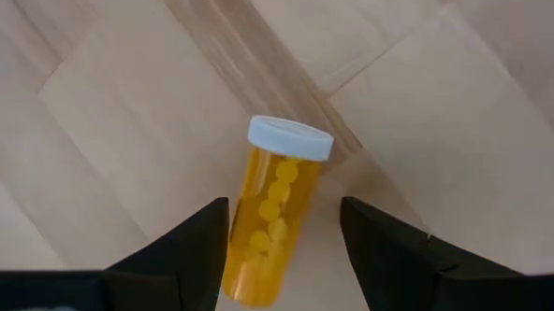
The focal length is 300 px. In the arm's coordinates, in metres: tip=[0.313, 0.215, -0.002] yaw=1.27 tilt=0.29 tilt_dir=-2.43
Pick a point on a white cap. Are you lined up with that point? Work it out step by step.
White cap: pixel (290, 138)
Going straight down, the gripper lands at: (284, 208)
Offset right in the image: about 0.004 m
Offset up in the image: about 0.027 m
Image right, in the arm's axes = (cos(yaw), sin(yaw)) = (cos(1.27), sin(1.27)) = (0.296, 0.955)
Image up, in the arm's axes = (-sin(yaw), cos(yaw)) = (-0.955, 0.296)
Move = offset right * image right + offset up * image up = 0.004 * (0.296, 0.955) + 0.027 * (-0.955, 0.296) = (-0.025, 0.012) m
New position = tip + move = (0.313, 0.215) + (-0.025, 0.012) = (0.288, 0.227) m
Distance to move = sqrt((-0.025)^2 + 0.012^2) = 0.028 m
Lined up (within 0.02 m)? 0.028 >= 0.02, so no
